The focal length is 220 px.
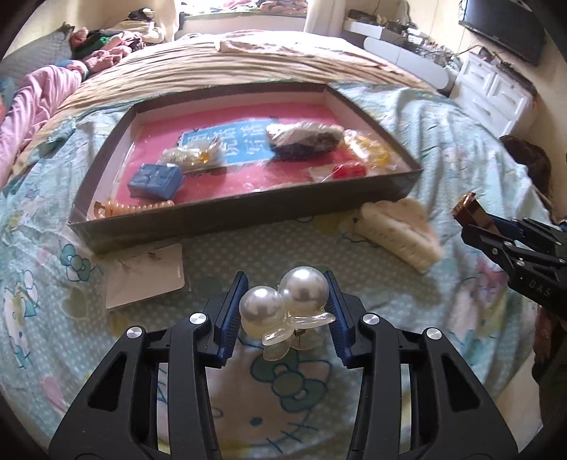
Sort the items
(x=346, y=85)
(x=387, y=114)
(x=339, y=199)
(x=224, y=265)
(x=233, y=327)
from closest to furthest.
(x=233, y=327)
(x=224, y=265)
(x=339, y=199)
(x=387, y=114)
(x=346, y=85)

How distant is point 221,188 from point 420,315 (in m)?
0.186

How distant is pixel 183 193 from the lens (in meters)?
0.171

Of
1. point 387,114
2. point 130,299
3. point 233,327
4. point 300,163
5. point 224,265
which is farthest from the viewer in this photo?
point 387,114

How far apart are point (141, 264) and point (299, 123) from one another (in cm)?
18.2

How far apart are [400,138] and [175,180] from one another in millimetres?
283

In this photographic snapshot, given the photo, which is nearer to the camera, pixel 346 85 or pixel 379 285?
pixel 379 285

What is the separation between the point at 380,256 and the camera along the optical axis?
0.157 meters

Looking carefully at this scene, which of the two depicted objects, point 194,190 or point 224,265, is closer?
point 224,265

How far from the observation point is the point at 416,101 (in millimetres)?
395

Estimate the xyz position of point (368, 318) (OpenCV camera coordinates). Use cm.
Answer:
(3.3, 3.6, 7.4)

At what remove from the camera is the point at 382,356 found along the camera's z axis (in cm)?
5.5

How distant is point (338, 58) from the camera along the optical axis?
0.571m

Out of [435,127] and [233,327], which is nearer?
[233,327]

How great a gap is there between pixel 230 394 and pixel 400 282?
0.137m

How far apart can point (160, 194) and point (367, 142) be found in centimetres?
19.9

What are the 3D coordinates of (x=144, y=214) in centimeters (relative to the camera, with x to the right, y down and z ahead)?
(-8.4, -0.7, 11.3)

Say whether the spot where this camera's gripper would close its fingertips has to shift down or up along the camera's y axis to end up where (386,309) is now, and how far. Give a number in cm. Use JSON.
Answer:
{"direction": "down", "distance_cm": 2.2}

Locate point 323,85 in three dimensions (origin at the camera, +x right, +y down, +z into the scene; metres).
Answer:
(0.063, -0.221, 0.289)

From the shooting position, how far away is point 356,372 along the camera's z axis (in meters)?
0.100

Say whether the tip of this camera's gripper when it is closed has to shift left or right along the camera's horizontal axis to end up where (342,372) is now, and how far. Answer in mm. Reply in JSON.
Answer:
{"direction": "right", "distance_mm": 34}

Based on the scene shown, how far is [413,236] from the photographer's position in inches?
5.53

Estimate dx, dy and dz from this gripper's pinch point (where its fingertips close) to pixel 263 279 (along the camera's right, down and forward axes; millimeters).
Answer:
(-13, -1, 7)

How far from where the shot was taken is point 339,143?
0.195m

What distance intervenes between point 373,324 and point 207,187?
0.162 metres

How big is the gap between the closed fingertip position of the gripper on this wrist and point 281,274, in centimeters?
1.1

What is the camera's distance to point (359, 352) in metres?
0.062
